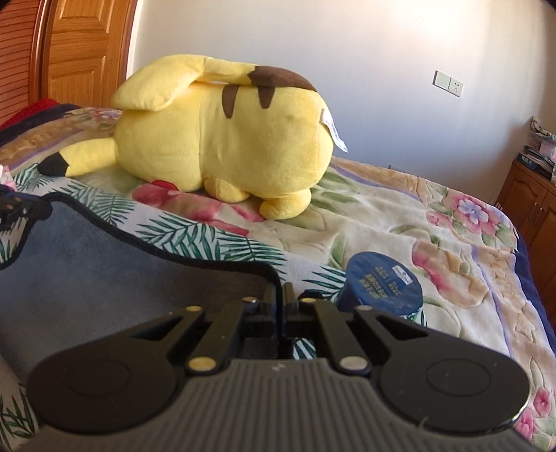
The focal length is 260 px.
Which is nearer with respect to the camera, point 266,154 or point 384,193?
point 266,154

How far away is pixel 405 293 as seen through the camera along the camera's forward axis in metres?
0.179

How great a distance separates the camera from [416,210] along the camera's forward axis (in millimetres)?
504

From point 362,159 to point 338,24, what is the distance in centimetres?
76.3

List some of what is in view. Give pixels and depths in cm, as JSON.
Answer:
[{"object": "bed", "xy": [400, 223], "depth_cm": 45.4}, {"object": "dark blue cup", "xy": [382, 282], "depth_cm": 18.5}]

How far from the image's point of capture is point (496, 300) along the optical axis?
0.310 metres

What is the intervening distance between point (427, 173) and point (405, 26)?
32.28 inches

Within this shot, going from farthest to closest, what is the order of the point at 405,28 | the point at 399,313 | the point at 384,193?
the point at 405,28, the point at 384,193, the point at 399,313

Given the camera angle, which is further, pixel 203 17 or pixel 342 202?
pixel 203 17

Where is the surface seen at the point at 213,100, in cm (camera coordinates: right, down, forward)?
(-10.3, -19.8, 35.3)

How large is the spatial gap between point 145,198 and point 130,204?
6.2 centimetres

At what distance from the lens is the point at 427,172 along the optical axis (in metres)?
1.243

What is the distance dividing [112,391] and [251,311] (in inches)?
2.43

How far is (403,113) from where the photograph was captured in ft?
3.704

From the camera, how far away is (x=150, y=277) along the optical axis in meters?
0.186

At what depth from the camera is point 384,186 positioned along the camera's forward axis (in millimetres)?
560

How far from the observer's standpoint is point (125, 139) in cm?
34.6

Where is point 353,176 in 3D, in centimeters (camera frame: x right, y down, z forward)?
(16.8, -12.1, 56.9)
